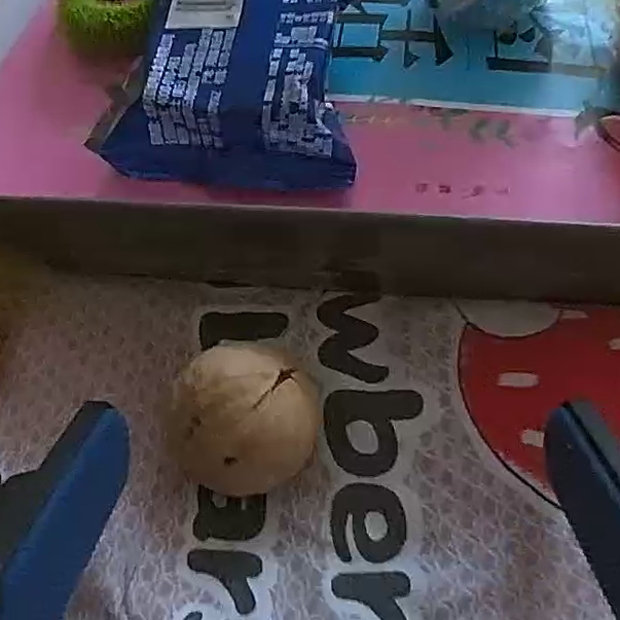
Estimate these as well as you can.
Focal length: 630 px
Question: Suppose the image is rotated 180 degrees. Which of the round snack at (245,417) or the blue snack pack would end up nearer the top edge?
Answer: The round snack.

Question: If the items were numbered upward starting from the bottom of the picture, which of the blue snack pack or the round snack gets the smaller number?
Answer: The round snack.

